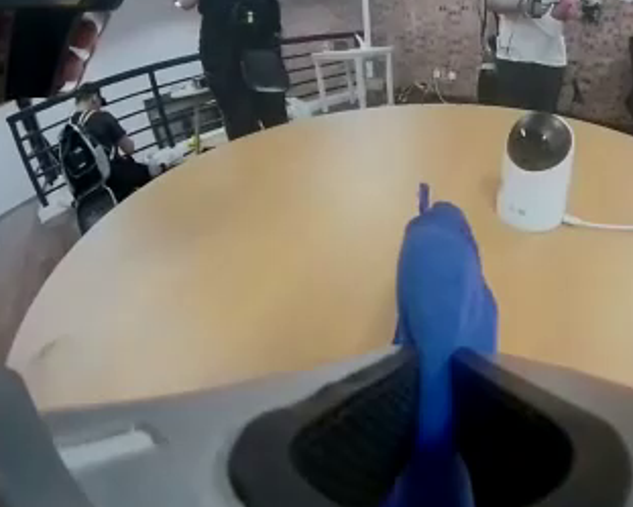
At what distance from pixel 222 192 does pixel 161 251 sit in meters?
0.133

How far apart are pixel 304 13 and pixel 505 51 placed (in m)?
4.681

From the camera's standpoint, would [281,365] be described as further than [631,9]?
No

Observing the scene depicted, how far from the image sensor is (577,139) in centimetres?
38.2

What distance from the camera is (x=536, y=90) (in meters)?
1.078

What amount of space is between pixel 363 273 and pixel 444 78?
3.895 metres

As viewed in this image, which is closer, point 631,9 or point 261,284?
point 261,284

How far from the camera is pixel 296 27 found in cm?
473.0

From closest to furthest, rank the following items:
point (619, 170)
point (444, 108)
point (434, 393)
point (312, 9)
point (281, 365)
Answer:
point (434, 393) → point (281, 365) → point (619, 170) → point (444, 108) → point (312, 9)

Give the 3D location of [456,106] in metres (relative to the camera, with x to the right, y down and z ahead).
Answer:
(0.315, -0.350, 0.619)

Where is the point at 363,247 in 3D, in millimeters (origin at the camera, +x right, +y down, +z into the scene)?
(44, -5, 298)

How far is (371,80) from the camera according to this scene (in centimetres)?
384.2

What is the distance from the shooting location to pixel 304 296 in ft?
0.876

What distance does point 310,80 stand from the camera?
3990 mm

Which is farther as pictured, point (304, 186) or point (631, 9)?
point (631, 9)

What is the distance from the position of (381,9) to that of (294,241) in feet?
14.524

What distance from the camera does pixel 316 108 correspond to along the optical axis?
150.35 inches

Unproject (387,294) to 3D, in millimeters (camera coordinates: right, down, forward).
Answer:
(55, 33, 244)

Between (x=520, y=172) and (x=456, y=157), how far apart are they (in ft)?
0.660

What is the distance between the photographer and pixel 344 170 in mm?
447

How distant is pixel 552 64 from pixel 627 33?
1.855 m

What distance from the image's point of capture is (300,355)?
223 mm

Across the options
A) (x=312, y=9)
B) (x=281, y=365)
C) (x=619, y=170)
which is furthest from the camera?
(x=312, y=9)
